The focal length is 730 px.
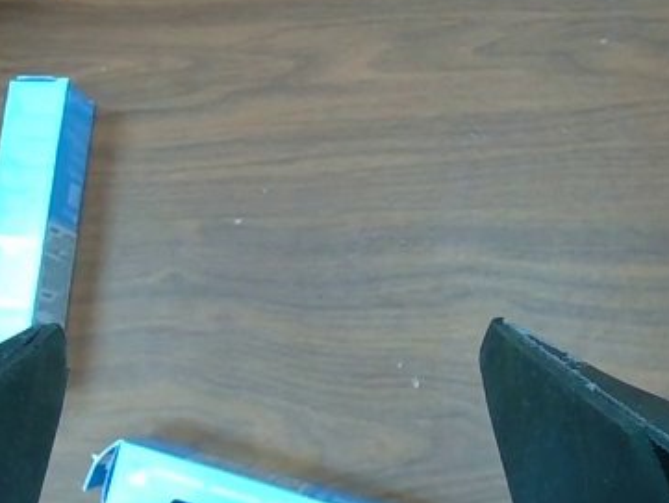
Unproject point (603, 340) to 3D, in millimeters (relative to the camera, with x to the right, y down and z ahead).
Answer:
(125, 42, 349)

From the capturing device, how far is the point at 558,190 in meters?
0.364

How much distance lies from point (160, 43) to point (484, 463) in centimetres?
27.5

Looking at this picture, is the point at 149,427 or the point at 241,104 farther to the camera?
the point at 241,104

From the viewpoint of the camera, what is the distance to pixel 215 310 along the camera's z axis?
367 mm

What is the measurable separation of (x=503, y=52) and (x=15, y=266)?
0.266 meters

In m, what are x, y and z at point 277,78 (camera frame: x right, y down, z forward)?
(-0.031, -0.092, 0.388)

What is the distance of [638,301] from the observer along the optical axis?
35.1 cm

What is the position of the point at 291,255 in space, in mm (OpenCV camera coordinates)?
(-22, 2, 369)

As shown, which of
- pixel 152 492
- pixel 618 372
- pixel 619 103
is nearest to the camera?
pixel 152 492

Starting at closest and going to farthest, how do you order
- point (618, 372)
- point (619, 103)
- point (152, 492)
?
point (152, 492) < point (618, 372) < point (619, 103)

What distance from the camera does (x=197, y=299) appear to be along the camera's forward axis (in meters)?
0.369

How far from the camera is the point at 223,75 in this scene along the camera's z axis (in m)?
0.390

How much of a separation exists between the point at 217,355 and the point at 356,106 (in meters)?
0.146

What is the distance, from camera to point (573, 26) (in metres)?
0.379

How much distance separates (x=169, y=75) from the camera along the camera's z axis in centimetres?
39.3

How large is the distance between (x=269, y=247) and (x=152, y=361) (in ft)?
0.271

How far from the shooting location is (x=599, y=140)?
367 millimetres

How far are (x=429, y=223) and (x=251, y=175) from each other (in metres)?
0.095

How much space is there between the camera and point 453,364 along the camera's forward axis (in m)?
0.353

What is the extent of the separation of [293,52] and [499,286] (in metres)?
0.162

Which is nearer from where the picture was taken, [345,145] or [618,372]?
[618,372]

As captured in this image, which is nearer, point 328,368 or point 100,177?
point 328,368
